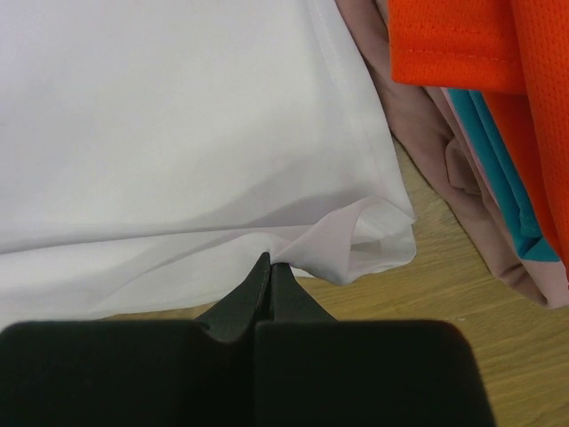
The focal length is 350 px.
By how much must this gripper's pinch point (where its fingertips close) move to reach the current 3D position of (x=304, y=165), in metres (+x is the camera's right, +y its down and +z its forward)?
(0.016, -0.047, 0.044)

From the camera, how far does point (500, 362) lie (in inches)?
8.71

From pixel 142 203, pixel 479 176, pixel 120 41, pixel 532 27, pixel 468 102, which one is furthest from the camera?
pixel 142 203

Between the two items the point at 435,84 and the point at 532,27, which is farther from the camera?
the point at 435,84

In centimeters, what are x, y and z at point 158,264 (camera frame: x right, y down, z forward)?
(-8.0, 3.1, 21.6)

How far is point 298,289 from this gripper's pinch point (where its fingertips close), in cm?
4.7

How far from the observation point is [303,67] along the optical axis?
17.8 cm

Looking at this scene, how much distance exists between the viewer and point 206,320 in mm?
80

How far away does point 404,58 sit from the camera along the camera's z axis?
0.110m

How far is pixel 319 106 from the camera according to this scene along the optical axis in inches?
7.19

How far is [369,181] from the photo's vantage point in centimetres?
18.9

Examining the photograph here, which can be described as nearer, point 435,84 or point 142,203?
point 435,84

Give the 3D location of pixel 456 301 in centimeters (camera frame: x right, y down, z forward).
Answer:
(10.3, 5.2, 21.1)

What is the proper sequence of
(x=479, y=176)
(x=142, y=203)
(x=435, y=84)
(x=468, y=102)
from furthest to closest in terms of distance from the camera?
(x=142, y=203) → (x=479, y=176) → (x=468, y=102) → (x=435, y=84)

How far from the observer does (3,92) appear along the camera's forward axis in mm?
199

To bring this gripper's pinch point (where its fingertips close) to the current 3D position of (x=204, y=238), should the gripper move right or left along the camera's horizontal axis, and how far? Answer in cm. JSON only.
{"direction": "left", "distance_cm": 4.3}

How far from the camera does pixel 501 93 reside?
0.362ft

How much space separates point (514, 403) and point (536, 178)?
19.0cm

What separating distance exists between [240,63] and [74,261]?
155 millimetres

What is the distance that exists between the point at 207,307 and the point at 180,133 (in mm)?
109

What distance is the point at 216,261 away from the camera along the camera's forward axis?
0.689ft

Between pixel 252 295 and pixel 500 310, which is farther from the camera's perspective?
pixel 500 310

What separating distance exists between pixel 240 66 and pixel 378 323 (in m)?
0.175

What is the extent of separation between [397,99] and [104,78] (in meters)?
0.157

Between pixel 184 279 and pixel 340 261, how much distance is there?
4.18 inches

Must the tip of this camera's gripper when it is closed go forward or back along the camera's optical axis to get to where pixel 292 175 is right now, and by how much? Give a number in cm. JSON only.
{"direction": "forward", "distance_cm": 4.6}

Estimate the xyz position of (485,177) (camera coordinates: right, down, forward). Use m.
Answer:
(0.086, -0.016, 0.149)
